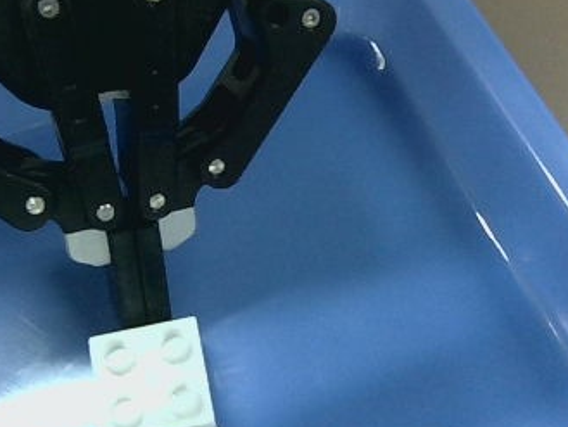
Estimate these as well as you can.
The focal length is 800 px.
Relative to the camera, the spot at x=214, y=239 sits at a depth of 26.8 centimeters.
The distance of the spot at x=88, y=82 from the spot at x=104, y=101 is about 1.0 centimeters.
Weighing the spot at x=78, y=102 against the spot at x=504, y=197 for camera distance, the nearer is the spot at x=78, y=102.
